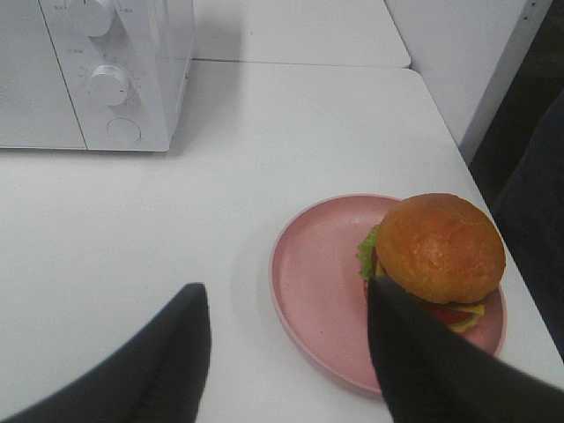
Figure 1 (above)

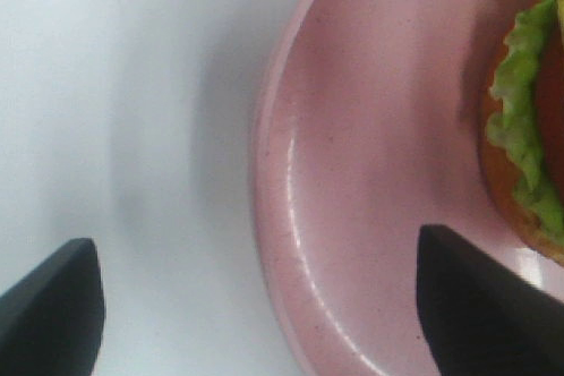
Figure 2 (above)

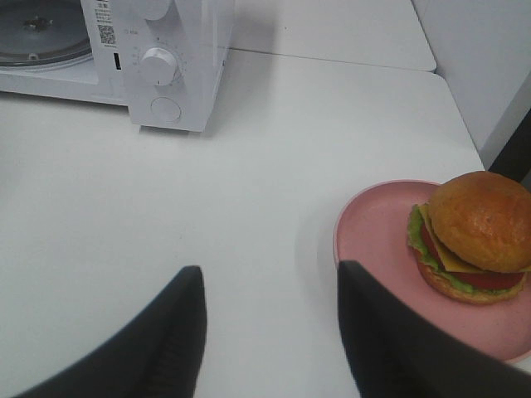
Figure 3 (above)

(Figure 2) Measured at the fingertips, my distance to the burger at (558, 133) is 10 centimetres.
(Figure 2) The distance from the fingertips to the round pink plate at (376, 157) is 9 centimetres.
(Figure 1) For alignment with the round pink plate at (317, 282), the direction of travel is right.
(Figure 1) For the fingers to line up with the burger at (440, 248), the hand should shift 13 centimetres right.
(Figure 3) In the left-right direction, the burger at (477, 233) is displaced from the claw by 19 centimetres right.
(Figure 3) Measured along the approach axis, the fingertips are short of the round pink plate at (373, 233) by 29 centimetres.
